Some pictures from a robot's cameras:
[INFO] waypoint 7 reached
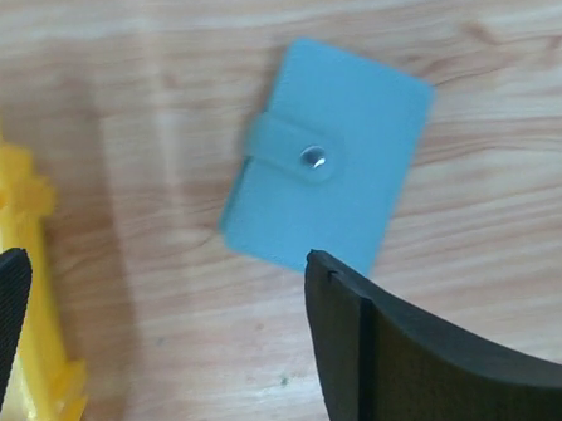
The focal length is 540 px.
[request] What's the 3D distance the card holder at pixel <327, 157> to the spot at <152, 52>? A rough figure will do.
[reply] ~4 inches
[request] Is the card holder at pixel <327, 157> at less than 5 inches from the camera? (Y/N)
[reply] N
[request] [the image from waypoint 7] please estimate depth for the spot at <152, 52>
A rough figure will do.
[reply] ~10 inches
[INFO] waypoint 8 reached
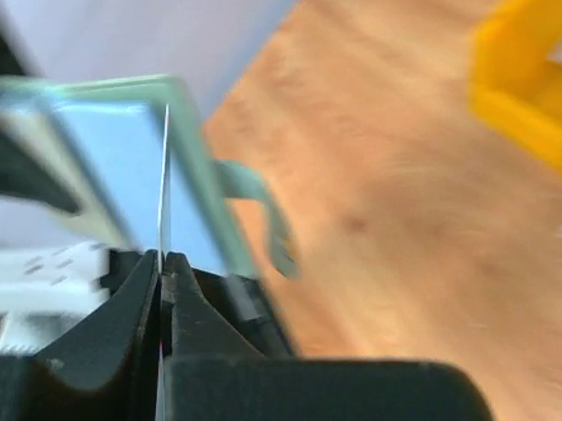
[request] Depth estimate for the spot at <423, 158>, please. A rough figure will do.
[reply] ~19 inches
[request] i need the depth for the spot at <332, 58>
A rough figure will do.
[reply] ~25 inches
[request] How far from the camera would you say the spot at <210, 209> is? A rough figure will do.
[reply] ~9 inches
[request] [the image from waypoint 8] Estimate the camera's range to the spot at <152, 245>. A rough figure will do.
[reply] ~10 inches
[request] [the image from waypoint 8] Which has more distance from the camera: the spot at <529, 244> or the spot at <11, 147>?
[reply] The spot at <529, 244>
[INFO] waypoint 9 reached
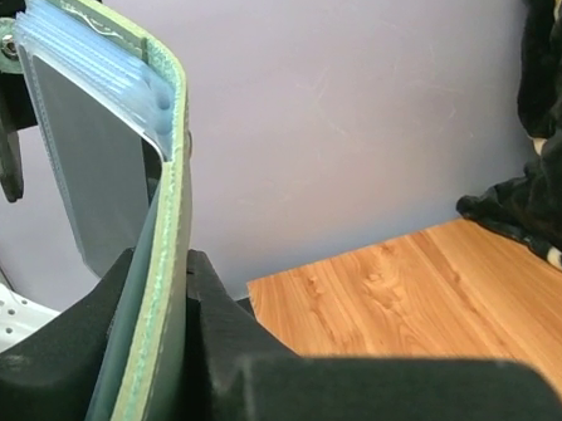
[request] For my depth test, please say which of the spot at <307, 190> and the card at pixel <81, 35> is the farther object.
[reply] The spot at <307, 190>
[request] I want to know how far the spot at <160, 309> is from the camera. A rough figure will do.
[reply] ~3 inches
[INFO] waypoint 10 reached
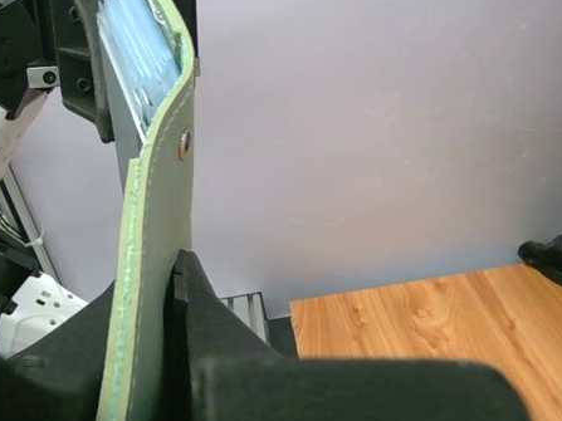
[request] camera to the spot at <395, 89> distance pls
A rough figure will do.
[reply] ~27 inches
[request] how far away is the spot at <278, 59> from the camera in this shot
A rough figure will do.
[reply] ~26 inches
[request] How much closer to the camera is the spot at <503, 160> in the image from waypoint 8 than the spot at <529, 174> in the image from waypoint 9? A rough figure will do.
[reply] 12 inches
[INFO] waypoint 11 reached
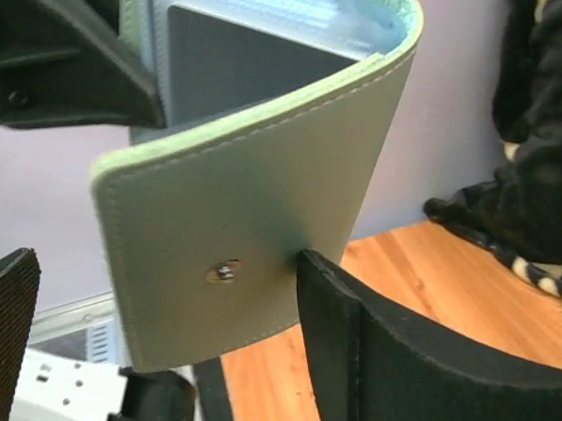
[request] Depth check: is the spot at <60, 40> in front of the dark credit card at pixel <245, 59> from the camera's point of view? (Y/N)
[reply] N
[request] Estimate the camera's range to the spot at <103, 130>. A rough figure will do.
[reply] ~24 inches
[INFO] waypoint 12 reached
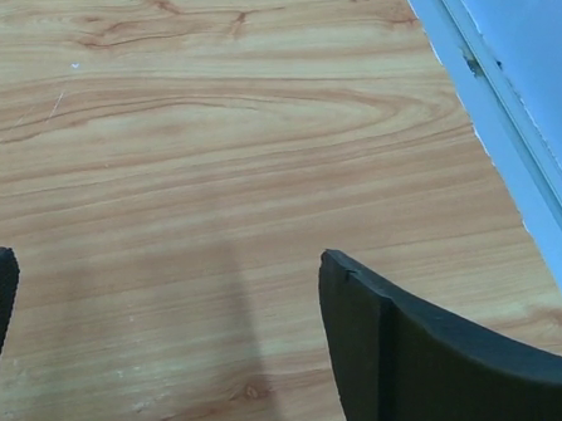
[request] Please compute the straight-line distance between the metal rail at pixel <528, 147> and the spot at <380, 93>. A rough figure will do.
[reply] ~5 inches
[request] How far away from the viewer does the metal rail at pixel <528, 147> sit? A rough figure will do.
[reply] ~14 inches
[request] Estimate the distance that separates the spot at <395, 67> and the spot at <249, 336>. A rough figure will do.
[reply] ~6 inches
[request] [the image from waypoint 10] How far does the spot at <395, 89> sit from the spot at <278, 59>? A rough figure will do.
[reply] ~6 inches
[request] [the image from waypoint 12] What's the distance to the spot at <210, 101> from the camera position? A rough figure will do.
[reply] ~10 inches
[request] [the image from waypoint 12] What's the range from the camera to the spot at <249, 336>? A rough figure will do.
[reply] ~8 inches
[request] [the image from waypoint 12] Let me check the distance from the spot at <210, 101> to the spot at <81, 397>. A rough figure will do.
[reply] ~5 inches
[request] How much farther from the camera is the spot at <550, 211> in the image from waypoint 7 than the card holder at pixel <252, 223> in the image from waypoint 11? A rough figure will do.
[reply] 7 inches
